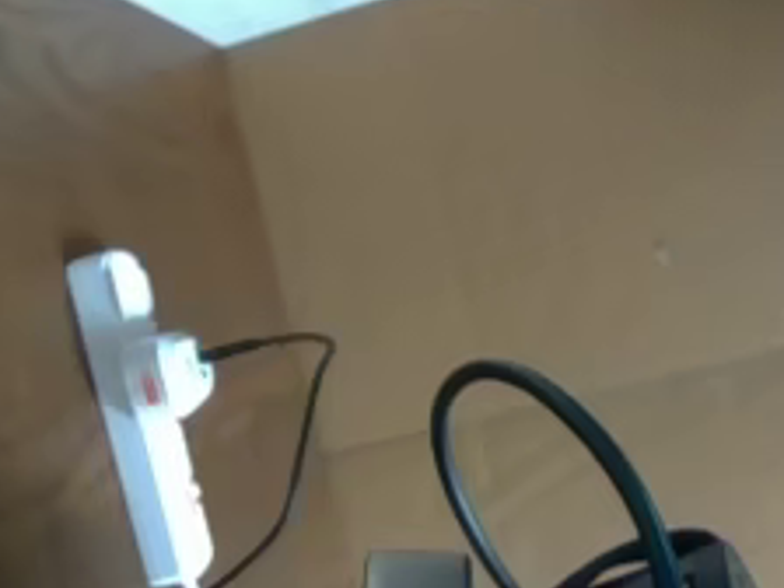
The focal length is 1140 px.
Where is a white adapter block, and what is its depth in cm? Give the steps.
Position in the image: (152, 372)
Edge pixels: (117, 252), (205, 572)
Apparent size = sqrt((205 - 117)^2 + (572 - 252)^2) = 332 px
True size: about 21.3 cm
Distance = focal length * true size / apparent size = 1140 * 21.3 / 332 = 73.1 cm
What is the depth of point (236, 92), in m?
1.139
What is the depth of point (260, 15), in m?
1.061
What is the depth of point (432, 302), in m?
1.108
